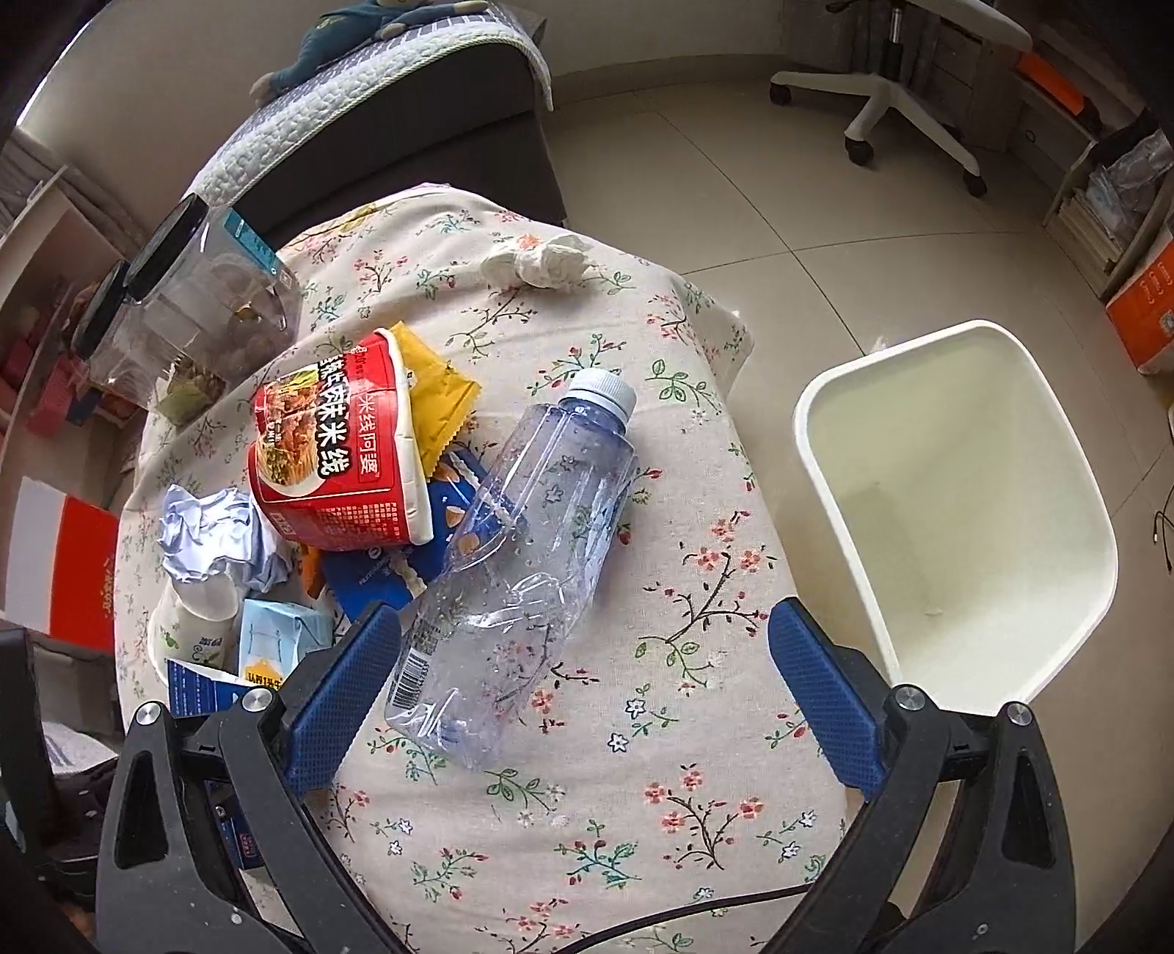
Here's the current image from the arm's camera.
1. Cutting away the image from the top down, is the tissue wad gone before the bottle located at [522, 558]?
Yes.
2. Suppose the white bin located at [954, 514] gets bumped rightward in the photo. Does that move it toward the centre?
No.
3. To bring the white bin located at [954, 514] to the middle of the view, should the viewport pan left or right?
Right.
